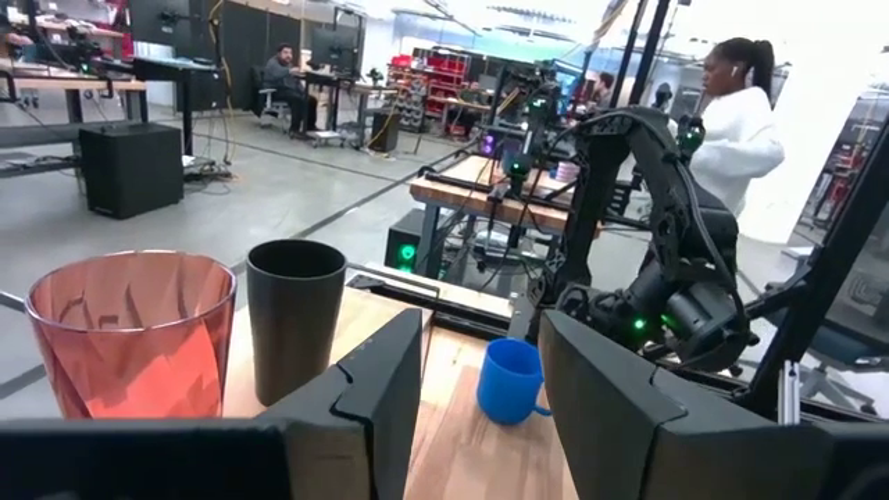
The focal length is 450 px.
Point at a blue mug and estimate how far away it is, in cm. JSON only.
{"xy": [510, 381], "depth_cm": 59.9}
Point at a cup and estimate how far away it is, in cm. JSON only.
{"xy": [295, 265], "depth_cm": 39.4}
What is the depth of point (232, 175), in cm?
420.3
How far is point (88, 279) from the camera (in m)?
0.244
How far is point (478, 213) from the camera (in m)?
1.821
